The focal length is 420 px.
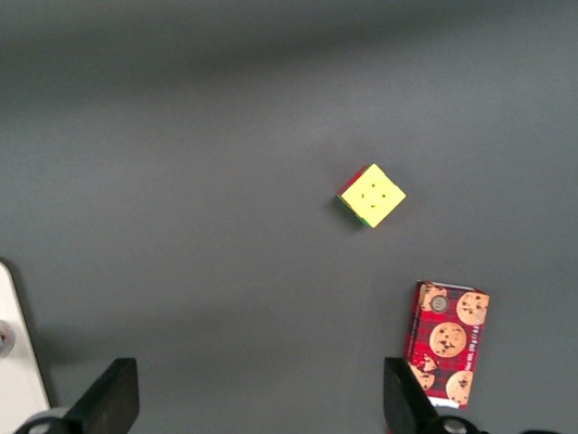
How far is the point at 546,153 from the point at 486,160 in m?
0.08

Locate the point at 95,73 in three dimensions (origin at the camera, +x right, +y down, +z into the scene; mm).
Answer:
(-251, -187, 539)

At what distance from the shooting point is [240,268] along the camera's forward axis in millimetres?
565

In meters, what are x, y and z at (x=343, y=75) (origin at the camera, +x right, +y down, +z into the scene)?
(0.070, -0.185, 0.547)

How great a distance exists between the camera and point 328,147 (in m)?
0.55

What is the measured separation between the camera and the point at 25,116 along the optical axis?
541mm

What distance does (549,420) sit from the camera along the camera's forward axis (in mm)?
594

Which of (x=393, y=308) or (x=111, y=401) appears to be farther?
(x=393, y=308)

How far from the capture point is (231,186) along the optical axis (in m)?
0.56

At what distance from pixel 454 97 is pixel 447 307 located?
0.28m

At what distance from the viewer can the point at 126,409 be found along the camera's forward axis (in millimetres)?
132

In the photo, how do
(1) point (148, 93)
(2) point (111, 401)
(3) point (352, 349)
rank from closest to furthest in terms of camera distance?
(2) point (111, 401)
(1) point (148, 93)
(3) point (352, 349)

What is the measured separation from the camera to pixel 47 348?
569 mm

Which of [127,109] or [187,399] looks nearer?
[127,109]

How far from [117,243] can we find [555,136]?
60.5 cm

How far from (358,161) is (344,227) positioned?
0.09m

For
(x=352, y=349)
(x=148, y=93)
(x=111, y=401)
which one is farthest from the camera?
(x=352, y=349)

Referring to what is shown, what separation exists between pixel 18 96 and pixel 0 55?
55 millimetres

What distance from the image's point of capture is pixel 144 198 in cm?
55.4

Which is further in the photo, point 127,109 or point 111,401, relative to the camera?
point 127,109

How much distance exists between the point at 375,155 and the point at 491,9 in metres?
0.24

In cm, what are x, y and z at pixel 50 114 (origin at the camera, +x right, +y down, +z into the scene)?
(-31.4, -13.5, 54.2)

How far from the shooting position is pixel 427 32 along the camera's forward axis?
545mm
